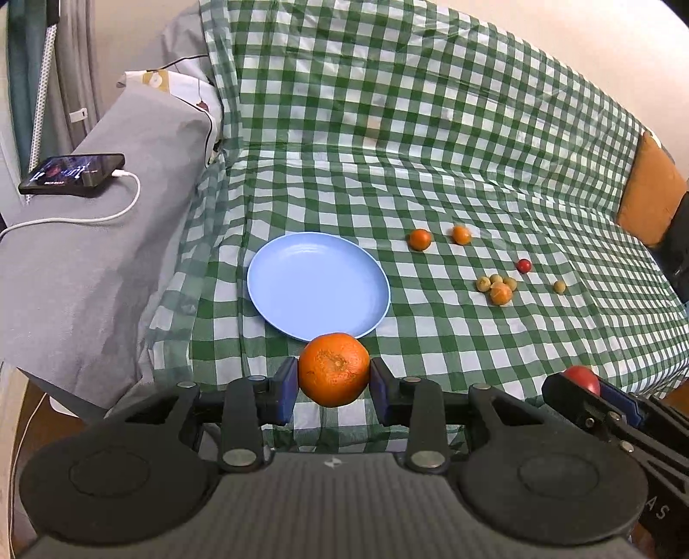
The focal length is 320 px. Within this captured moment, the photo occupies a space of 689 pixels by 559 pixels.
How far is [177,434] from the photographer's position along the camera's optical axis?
63 mm

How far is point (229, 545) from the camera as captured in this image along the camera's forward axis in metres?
0.035

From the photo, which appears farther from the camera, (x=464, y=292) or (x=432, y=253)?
(x=432, y=253)

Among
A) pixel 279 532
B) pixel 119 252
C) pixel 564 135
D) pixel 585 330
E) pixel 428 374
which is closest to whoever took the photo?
pixel 279 532

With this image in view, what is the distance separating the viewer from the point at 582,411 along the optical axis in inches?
4.42

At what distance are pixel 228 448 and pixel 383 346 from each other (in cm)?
35.8

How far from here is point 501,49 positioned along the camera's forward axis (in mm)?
557

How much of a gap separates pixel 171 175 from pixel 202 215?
0.290 ft

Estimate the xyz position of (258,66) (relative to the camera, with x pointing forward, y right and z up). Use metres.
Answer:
(0.552, -0.164, 0.471)

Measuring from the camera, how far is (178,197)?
16.96 inches

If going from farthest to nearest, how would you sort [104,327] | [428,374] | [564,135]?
[564,135]
[428,374]
[104,327]

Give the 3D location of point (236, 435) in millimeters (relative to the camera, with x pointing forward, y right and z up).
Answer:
(67, -23, -35)

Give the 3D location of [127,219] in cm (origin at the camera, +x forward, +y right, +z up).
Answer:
(30.0, -23.3, 7.5)

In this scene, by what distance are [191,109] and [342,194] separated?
0.334 meters

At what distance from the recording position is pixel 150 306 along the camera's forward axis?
34.9cm

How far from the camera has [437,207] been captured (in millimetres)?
642

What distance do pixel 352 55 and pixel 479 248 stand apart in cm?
49.9

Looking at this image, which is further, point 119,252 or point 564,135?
point 564,135

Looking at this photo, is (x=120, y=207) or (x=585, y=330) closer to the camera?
(x=120, y=207)

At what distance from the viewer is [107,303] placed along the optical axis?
0.256 metres

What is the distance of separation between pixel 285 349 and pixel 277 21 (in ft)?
2.149

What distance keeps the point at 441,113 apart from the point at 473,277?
43.2 cm

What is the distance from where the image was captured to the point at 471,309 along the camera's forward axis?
0.477m
